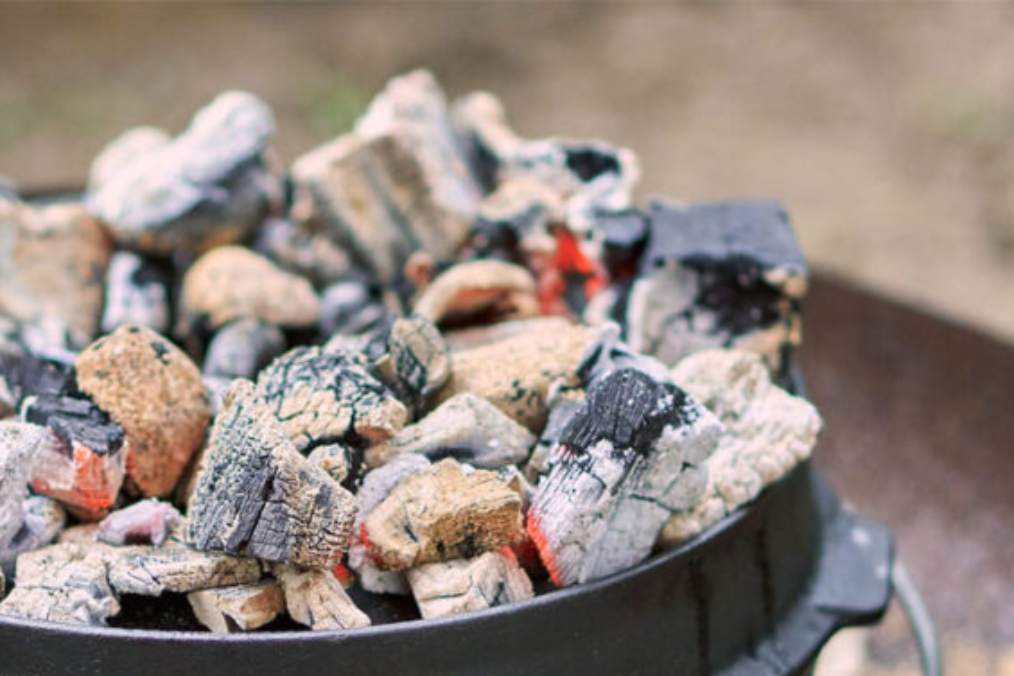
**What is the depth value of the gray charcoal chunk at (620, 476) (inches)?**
Somewhere near 19 inches.

